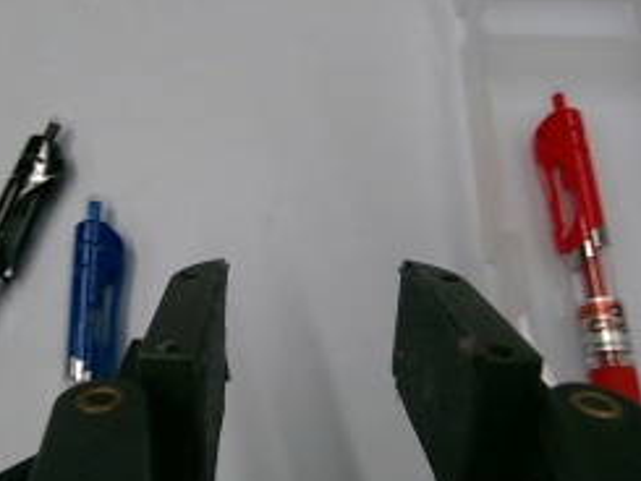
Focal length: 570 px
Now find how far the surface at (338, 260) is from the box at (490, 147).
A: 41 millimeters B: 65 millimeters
B
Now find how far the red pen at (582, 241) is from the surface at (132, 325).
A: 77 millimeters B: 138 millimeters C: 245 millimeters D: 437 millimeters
B
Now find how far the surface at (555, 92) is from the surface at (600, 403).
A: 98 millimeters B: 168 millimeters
B
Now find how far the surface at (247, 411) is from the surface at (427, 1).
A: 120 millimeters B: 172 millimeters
B
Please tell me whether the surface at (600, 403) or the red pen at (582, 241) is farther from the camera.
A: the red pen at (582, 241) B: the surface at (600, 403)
A
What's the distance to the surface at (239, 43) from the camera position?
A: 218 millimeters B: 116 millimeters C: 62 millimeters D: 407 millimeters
A
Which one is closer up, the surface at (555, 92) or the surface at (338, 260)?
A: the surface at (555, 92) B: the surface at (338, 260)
B
